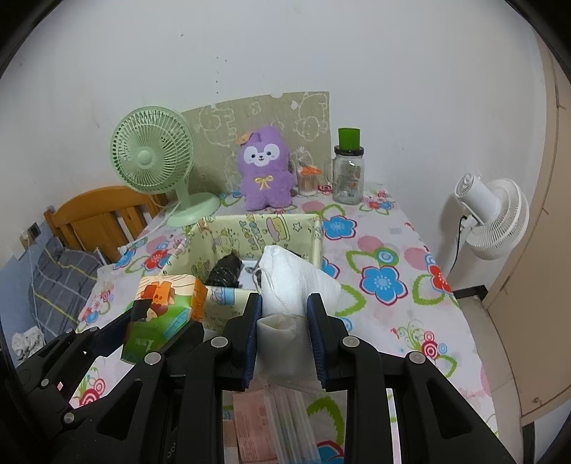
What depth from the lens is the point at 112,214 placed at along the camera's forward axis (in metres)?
0.703

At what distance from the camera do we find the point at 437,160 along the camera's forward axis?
55.2 cm

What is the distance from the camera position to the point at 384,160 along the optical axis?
0.581 m

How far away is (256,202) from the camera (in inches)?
20.96

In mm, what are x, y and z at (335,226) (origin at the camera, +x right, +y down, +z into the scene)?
(111, -38, 459)

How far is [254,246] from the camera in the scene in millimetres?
359

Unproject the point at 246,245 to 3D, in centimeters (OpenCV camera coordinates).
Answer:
(-6.2, 0.1, 36.0)

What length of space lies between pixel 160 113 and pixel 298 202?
39.6 cm

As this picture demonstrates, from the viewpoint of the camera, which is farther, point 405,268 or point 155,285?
point 405,268

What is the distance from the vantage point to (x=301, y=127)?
1.787 feet

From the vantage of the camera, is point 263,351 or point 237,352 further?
point 263,351

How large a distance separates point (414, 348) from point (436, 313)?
75 millimetres

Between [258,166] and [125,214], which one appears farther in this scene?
[125,214]

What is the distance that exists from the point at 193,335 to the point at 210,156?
1.983 ft

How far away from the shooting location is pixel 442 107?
1.459 ft

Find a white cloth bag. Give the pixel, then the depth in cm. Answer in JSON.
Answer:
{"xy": [285, 285], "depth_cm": 12.0}

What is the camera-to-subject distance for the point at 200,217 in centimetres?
54.3

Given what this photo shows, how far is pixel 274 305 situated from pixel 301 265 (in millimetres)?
32
